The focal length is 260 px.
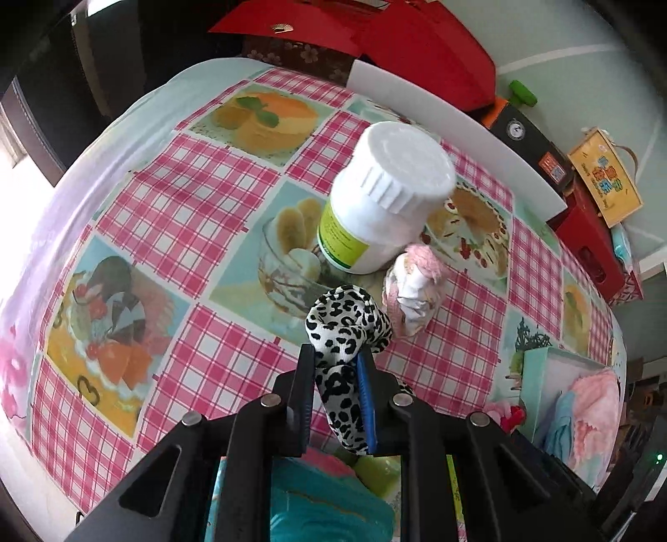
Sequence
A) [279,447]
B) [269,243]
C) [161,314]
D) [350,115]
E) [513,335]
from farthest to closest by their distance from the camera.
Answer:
[350,115]
[513,335]
[269,243]
[161,314]
[279,447]

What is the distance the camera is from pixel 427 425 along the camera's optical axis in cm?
6.2

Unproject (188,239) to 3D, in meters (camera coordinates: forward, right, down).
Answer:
(0.166, -0.107, -0.036)

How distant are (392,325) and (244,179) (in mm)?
163

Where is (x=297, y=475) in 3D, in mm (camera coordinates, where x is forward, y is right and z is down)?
(73, -13, 68)

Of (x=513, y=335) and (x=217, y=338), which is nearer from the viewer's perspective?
(x=217, y=338)

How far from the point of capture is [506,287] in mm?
222

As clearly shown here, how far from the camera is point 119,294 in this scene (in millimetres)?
140

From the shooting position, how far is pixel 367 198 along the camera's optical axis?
0.11 m

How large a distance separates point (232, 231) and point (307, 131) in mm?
132

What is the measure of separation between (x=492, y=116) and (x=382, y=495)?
432mm

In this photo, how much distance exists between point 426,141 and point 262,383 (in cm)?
17.2

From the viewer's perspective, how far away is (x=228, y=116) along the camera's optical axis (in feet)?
0.68

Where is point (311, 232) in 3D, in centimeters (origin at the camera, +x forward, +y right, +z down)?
(19.4, -1.6, -4.2)

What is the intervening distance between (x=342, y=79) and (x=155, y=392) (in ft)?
1.85

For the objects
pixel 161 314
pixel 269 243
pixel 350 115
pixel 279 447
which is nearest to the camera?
pixel 279 447

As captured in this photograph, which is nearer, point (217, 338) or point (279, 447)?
point (279, 447)

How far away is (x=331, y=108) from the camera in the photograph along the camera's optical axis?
0.24m

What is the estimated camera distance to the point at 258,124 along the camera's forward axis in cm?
21.2

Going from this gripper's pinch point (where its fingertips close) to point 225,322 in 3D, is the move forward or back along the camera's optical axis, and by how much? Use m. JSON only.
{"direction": "forward", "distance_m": 0.029}

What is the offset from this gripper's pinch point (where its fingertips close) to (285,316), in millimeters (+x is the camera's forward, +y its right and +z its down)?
(40, -31, -15)

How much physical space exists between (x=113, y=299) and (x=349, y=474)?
0.641 feet

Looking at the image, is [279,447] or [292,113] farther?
[292,113]

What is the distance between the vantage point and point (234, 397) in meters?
0.15

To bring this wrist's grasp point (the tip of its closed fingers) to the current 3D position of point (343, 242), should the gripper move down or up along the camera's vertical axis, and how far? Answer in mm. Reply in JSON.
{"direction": "up", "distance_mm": 61}

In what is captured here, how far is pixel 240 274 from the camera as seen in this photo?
0.561 ft

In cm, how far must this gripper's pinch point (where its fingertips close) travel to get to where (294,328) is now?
4.7
